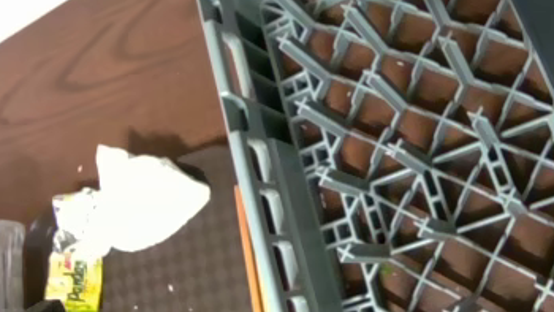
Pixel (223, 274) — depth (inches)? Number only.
18.5

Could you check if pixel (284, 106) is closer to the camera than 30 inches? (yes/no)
yes

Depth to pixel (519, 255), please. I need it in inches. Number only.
13.7

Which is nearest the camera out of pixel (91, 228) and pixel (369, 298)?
pixel (369, 298)

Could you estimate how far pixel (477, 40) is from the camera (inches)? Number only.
15.1

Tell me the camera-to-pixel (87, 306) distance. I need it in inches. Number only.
20.9

